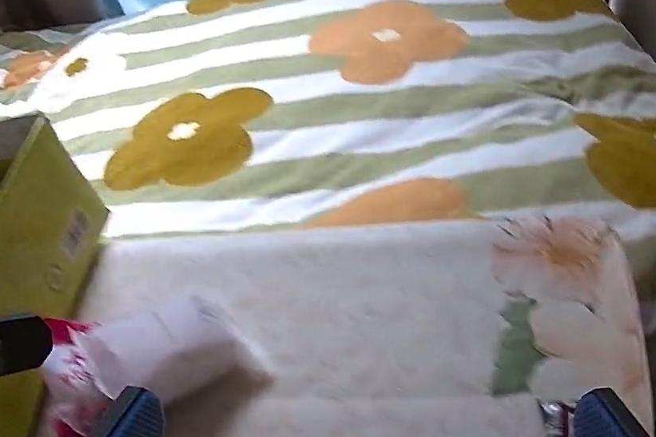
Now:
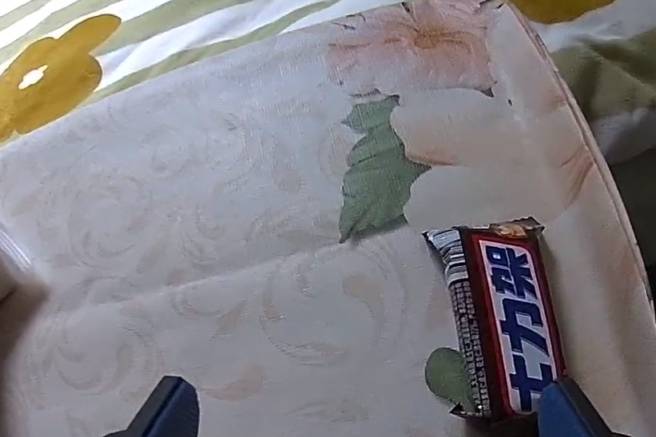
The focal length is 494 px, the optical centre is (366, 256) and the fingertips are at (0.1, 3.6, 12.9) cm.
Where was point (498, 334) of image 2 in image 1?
out of view
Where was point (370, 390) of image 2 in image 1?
out of view
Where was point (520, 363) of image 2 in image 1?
out of view
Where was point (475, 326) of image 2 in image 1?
out of view
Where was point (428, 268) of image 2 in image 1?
[537, 421]
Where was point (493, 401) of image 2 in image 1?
out of view
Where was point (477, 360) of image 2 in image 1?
out of view
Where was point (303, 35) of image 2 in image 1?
[475, 229]
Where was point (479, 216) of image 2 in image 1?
[571, 394]
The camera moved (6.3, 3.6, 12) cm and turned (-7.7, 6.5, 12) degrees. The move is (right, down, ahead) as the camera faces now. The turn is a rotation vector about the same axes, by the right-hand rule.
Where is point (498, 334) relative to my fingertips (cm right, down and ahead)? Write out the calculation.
Same point in image 1: out of view, so can't triangulate
Estimated depth: about 13.8 cm
Right of the camera = (x - centre x) * depth / focal length = (498 - 366) * 13.8 / 494 = 3.7 cm
Down from the camera = (y - centre y) * depth / focal length = (334 - 256) * 13.8 / 494 = 2.2 cm
Offset = (right, down, depth) - fingertips = (3.7, 2.2, 13.8) - (0.1, 3.6, 12.9) = (3.6, -1.4, 0.9) cm
If I closed now, would that point be between the fingertips? maybe
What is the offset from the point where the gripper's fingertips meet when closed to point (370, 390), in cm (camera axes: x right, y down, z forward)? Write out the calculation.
Same point in image 1: out of view, so can't triangulate
Estimated depth: about 15.3 cm
Right of the camera = (x - centre x) * depth / focal length = (370 - 366) * 15.3 / 494 = 0.1 cm
Down from the camera = (y - centre y) * depth / focal length = (390 - 256) * 15.3 / 494 = 4.2 cm
Offset = (right, down, depth) - fingertips = (0.1, 4.2, 15.3) - (0.1, 3.6, 12.9) = (0.0, 0.6, 2.4) cm
If I closed now, would that point be between the fingertips? no
